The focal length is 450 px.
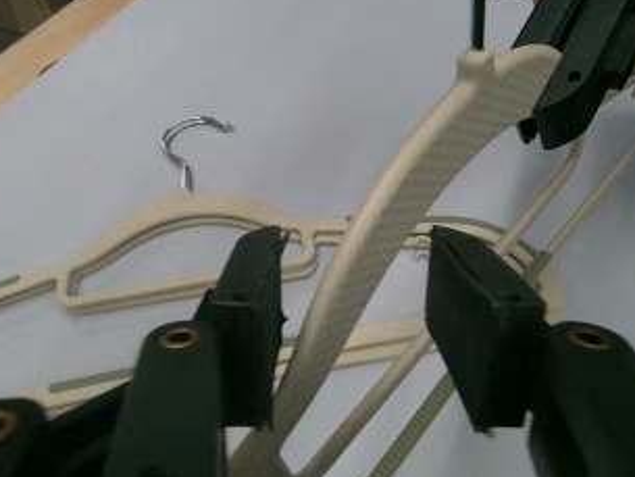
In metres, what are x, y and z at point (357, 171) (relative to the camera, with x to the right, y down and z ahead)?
(0.028, -0.047, 0.320)

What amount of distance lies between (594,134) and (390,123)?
14.9 centimetres

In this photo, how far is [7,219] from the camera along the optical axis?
305mm

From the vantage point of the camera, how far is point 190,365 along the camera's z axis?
0.06 meters

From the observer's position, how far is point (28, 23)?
1463 mm

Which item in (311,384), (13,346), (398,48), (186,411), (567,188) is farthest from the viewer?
(398,48)

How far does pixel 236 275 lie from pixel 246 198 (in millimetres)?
227

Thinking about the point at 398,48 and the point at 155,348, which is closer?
the point at 155,348

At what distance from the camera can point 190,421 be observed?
5.4 centimetres

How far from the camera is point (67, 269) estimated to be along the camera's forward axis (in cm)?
27.6

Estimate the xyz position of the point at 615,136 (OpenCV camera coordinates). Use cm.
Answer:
(21.7, -7.4, 33.1)

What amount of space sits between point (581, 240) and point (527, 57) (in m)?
0.21

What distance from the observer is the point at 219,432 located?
5.4 cm

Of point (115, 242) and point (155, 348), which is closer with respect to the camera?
point (155, 348)

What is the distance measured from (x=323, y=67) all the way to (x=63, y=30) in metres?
0.29

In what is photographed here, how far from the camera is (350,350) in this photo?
24.6cm

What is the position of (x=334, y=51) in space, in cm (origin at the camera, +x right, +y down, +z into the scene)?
(1.5, -16.6, 39.9)

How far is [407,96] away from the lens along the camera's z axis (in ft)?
1.19

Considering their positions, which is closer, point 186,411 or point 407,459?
point 186,411

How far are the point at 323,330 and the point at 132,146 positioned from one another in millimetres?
303

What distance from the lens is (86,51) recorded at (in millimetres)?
411

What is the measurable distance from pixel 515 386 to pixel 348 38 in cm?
39.1

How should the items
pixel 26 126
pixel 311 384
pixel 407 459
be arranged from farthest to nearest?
pixel 26 126, pixel 407 459, pixel 311 384
